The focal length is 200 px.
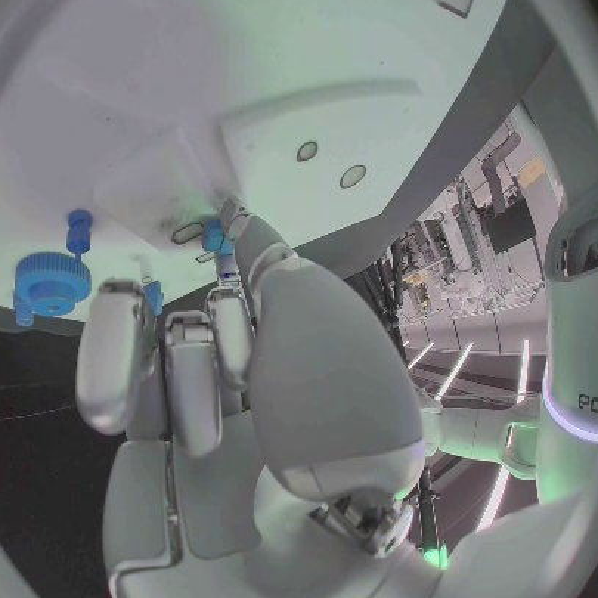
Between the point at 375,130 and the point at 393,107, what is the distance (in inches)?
0.64

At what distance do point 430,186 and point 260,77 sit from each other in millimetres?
264

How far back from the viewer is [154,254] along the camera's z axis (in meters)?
0.127

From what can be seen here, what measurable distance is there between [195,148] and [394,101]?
0.107 meters

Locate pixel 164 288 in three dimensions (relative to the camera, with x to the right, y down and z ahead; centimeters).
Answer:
(-14.5, -0.8, 18.4)

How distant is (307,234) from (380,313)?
59.2 cm

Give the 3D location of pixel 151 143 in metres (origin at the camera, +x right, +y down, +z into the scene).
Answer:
(-0.061, -0.053, 0.059)

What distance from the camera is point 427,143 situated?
13.3cm

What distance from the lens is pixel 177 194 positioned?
0.279ft

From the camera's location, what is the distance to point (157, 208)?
0.085 m

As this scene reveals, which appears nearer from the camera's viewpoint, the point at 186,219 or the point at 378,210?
the point at 186,219

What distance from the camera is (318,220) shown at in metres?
0.184

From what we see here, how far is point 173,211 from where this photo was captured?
9.3 cm

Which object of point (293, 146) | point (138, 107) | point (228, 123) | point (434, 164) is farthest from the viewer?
point (434, 164)

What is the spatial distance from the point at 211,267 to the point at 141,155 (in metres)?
0.129

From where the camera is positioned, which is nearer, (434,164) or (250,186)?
(250,186)

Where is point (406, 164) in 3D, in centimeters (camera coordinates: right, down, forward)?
(9.9, -9.5, 15.0)

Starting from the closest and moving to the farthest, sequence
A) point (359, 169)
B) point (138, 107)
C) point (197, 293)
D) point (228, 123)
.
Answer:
point (138, 107)
point (228, 123)
point (359, 169)
point (197, 293)

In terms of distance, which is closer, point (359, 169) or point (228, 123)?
point (228, 123)

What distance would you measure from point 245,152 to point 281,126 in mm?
20

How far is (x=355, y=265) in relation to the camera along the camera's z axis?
50.8 cm

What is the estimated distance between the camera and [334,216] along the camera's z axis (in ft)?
0.623

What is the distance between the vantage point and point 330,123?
85mm
